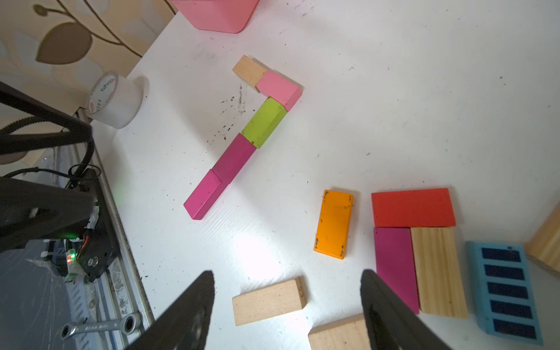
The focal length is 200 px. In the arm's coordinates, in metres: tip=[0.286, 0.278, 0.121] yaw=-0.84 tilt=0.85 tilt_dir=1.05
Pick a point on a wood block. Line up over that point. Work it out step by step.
Wood block: pixel (278, 299)
Where the gripper would land: (322, 264)
Error right in the picture: about -0.042 m
Error up in the picture: about -0.030 m
Picture right, in the arm's axes = (cos(yaw), sin(yaw)) = (cos(-0.84), sin(-0.84)) = (0.667, -0.745)
Picture up, in the arm's axes = (-sin(yaw), cos(yaw)) = (0.745, 0.667)
Move = error right * picture right + error up * picture up = -0.042 * (0.667, -0.745) + (-0.030) * (0.745, 0.667) = (-0.050, 0.011) m
Target = tip + move = (0.286, 0.278) + (-0.050, 0.011) = (0.236, 0.289) m
Length of the move = sqrt((-0.050)^2 + 0.011^2) = 0.051 m
Lined up before the move (within 0.02 m)? 0.051 >= 0.02, so no
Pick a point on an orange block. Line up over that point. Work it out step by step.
Orange block: pixel (331, 237)
Where the gripper would land: (322, 264)
Error right in the picture: about 0.013 m
Error up in the picture: about 0.023 m
Picture right, in the arm's axes = (cos(yaw), sin(yaw)) = (cos(-0.84), sin(-0.84)) = (0.667, -0.745)
Picture up, in the arm's axes = (-sin(yaw), cos(yaw)) = (0.745, 0.667)
Move = error right * picture right + error up * picture up = 0.013 * (0.667, -0.745) + 0.023 * (0.745, 0.667) = (0.026, 0.006) m
Target = tip + move = (0.286, 0.278) + (0.026, 0.006) = (0.312, 0.284) m
Length of the move = sqrt(0.026^2 + 0.006^2) = 0.027 m
Lined up before the move (within 0.02 m)? 0.027 >= 0.02, so no
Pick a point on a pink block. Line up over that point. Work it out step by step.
Pink block: pixel (273, 85)
Where the gripper would land: (322, 264)
Error right in the picture: about -0.049 m
Error up in the picture: about 0.204 m
Picture right, in the arm's axes = (cos(yaw), sin(yaw)) = (cos(-0.84), sin(-0.84)) = (0.667, -0.745)
Picture up, in the arm's axes = (-sin(yaw), cos(yaw)) = (0.745, 0.667)
Move = error right * picture right + error up * picture up = -0.049 * (0.667, -0.745) + 0.204 * (0.745, 0.667) = (0.119, 0.173) m
Target = tip + move = (0.286, 0.278) + (0.119, 0.173) = (0.405, 0.451) m
Length of the move = sqrt(0.119^2 + 0.173^2) = 0.210 m
Lined up before the move (within 0.02 m)? 0.210 >= 0.02, so no
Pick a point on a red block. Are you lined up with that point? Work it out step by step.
Red block: pixel (423, 208)
Where the gripper would land: (322, 264)
Error right in the picture: about 0.090 m
Error up in the picture: about 0.045 m
Picture right, in the arm's axes = (cos(yaw), sin(yaw)) = (cos(-0.84), sin(-0.84)) = (0.667, -0.745)
Picture up, in the arm's axes = (-sin(yaw), cos(yaw)) = (0.745, 0.667)
Move = error right * picture right + error up * picture up = 0.090 * (0.667, -0.745) + 0.045 * (0.745, 0.667) = (0.094, -0.037) m
Target = tip + move = (0.286, 0.278) + (0.094, -0.037) = (0.380, 0.241) m
Length of the move = sqrt(0.094^2 + (-0.037)^2) = 0.101 m
Lined up (within 0.02 m)? 0.101 >= 0.02, so no
